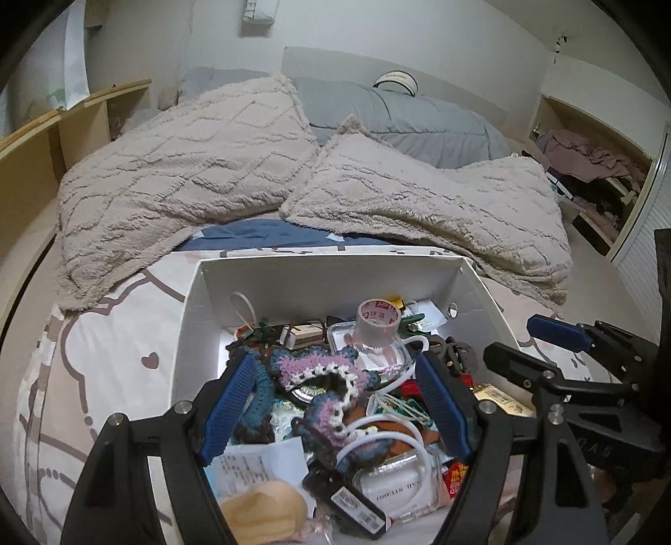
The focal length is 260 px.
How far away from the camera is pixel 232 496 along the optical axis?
128mm

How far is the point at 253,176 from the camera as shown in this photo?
472 millimetres

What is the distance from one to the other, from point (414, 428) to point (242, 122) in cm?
61.7

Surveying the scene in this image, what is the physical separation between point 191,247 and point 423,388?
1.367ft

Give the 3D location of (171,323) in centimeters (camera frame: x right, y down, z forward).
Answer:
(-21.3, 4.8, 29.0)

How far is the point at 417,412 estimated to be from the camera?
0.199 m

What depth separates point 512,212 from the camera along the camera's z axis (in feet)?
1.510

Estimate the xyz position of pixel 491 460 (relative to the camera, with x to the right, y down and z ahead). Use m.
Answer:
(0.043, 0.047, 0.049)

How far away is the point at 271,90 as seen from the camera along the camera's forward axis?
1.612 feet

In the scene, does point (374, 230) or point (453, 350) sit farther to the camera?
point (374, 230)

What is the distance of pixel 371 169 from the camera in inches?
20.00

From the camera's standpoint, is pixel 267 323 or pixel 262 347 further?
pixel 267 323

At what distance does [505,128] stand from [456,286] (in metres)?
1.346

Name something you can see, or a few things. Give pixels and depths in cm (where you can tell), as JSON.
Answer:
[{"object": "grey duvet", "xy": [399, 113], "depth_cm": 64.5}, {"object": "white box", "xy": [327, 262], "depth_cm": 26.2}, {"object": "patterned sheet", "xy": [109, 344]}, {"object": "clear tape roll", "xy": [378, 323]}]

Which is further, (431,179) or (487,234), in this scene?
(431,179)

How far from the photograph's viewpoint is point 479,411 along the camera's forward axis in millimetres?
69

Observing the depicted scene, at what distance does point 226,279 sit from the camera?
24.9 cm

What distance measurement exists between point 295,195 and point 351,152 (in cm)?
20.5
